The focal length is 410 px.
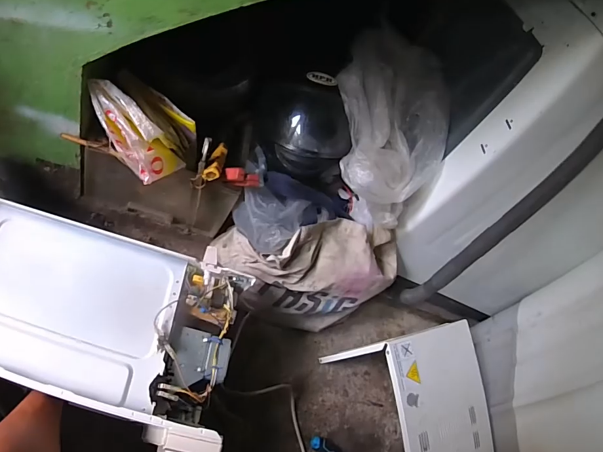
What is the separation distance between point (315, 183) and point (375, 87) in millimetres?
232

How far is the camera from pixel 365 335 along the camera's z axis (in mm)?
1003

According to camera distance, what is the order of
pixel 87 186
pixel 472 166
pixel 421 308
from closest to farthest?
pixel 472 166 < pixel 87 186 < pixel 421 308

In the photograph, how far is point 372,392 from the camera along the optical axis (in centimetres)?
94.0

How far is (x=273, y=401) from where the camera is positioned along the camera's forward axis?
787 mm

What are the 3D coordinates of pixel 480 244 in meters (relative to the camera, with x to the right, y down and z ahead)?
(0.353, 0.029, 0.724)

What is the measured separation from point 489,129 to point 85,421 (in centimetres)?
87.9

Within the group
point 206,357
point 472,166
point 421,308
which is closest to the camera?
point 206,357

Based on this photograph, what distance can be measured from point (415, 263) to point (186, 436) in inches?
24.16

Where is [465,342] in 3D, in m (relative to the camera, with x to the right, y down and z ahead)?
(0.377, 0.237, 0.815)

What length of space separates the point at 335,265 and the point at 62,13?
2.004ft

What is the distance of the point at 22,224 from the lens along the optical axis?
49.7 centimetres

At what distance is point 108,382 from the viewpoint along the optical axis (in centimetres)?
46.6

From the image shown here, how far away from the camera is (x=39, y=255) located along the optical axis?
1.613 feet

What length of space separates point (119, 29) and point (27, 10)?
0.460 ft

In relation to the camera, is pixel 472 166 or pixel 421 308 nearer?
pixel 472 166

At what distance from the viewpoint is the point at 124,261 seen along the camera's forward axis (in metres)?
0.555

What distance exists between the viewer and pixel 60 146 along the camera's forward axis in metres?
0.639

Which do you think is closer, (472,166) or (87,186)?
(472,166)

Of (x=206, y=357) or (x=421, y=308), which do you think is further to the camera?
(x=421, y=308)

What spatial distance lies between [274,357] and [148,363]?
0.390 metres

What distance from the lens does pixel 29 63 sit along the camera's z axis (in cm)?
48.7

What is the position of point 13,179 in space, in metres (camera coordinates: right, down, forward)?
(-0.616, -0.116, 0.713)
